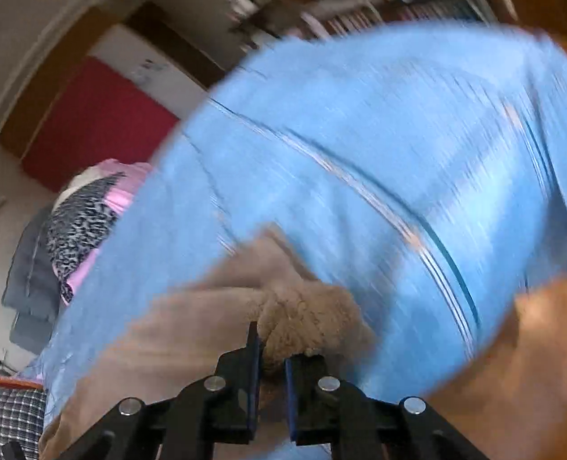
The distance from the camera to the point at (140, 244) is 0.577 metres.
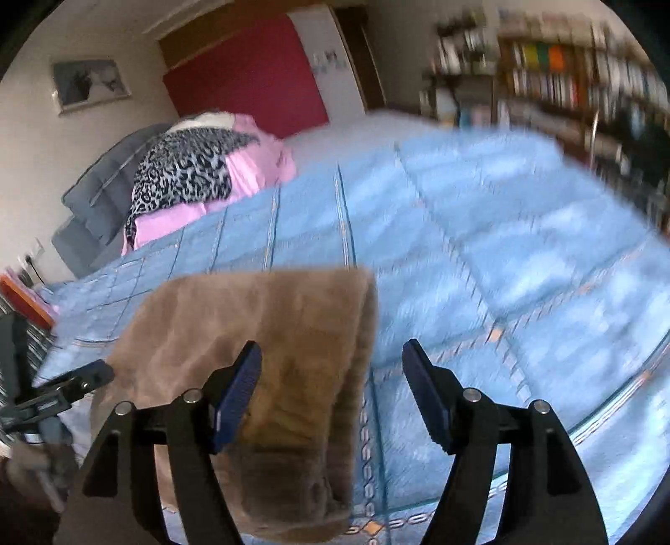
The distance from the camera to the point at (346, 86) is 2.930 metres.
